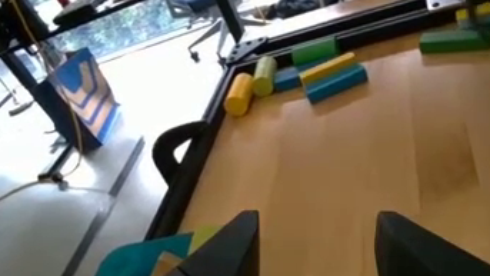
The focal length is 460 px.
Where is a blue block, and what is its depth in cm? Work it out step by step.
Position in the image: (350, 77)
Edges: (308, 95), (364, 71)
Apparent span = √((364 - 308)² + (95 - 71)²) = 61 px
Physical span ≈ 7.2 cm
Distance from the camera = focal length × physical span / apparent span = 460 × 7.2 / 61 = 54.3 cm
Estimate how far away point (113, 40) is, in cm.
359.1
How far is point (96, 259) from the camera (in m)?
1.98
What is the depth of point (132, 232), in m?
2.04
